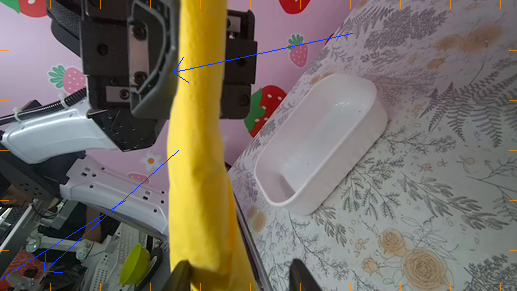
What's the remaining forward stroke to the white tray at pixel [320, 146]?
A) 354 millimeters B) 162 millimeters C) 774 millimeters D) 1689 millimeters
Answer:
A
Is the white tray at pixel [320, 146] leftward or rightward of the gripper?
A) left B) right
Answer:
B
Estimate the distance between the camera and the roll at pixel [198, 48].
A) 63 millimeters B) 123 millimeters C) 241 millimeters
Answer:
A
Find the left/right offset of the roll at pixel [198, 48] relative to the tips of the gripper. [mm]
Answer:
9 millimeters to the left
